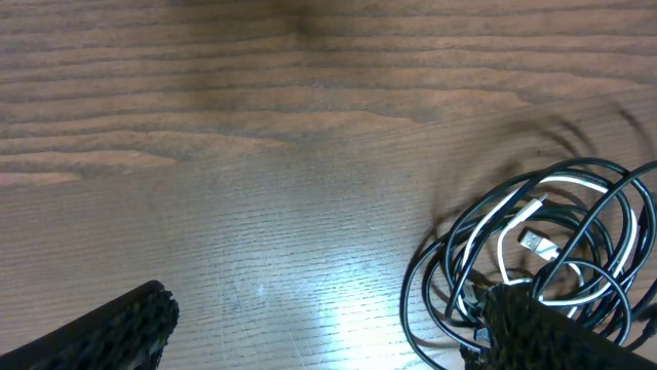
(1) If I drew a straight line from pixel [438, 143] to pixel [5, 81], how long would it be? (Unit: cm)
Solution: approx. 27.5 centimeters
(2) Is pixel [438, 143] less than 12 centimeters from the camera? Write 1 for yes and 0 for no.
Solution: 0
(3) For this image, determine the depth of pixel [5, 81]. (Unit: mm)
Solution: approx. 198 millimeters
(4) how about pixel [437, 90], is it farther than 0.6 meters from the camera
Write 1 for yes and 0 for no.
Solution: 0
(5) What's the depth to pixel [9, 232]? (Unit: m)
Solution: approx. 0.211 meters
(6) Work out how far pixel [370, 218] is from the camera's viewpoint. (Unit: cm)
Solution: approx. 23.8 centimeters
